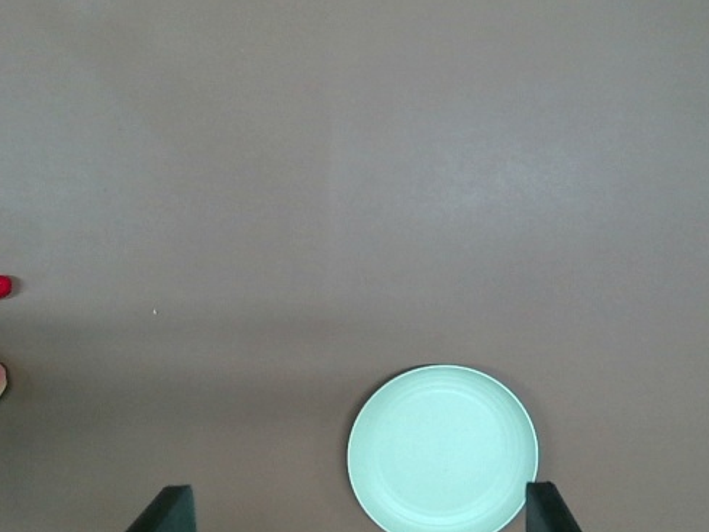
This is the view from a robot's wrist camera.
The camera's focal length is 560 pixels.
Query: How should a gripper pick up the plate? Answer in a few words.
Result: Grip it gently by the rim.
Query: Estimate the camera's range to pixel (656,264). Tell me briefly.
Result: It's about 62.7cm away.
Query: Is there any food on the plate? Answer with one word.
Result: No
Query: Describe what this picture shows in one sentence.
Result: A pale green round plate lies on a plain grey-brown surface between two dark gripper fingers, with a small red object and a pinkish object just peeking in at the left edge.
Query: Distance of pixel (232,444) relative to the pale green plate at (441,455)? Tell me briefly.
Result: About 25.2cm.
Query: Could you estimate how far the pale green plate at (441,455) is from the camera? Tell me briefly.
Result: I'd estimate 65.3cm.
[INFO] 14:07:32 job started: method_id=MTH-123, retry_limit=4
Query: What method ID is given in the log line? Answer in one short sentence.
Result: The method ID is MTH-123.
